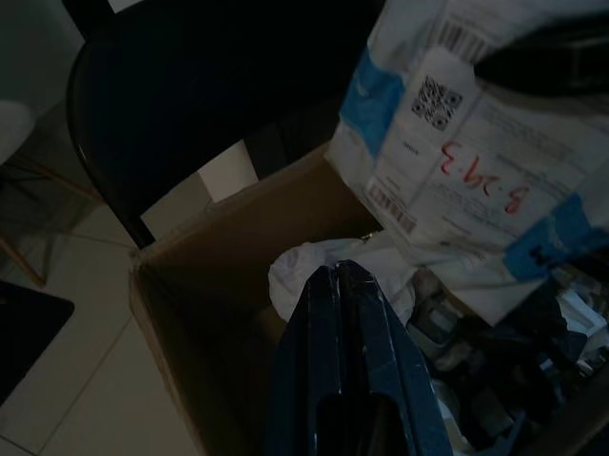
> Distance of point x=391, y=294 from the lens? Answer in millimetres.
about 362 mm
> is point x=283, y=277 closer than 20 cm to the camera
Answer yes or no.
no
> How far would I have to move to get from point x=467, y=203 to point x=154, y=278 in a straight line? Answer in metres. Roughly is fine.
about 0.29 m
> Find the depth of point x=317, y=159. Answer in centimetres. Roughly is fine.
about 41 cm
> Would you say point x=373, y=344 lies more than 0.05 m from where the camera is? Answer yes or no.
yes
